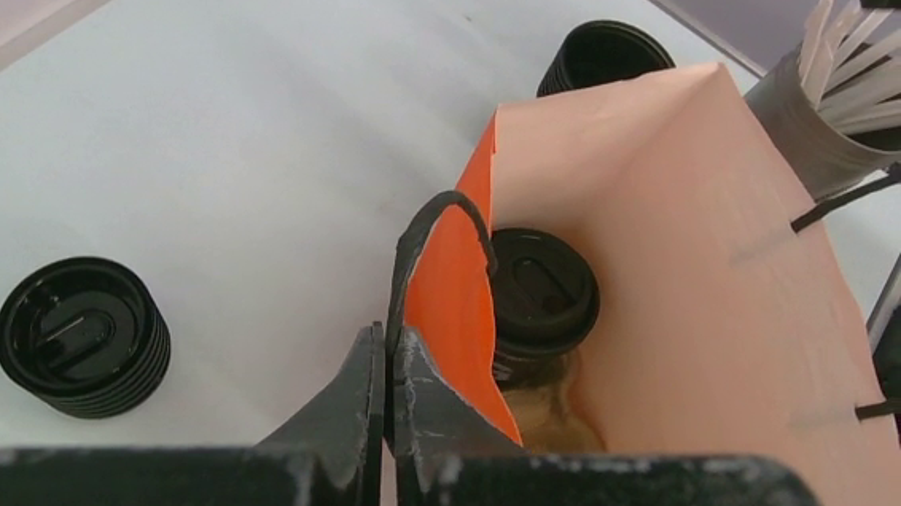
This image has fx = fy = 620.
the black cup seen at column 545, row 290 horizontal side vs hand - right
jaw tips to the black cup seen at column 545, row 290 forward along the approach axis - 5.7 inches
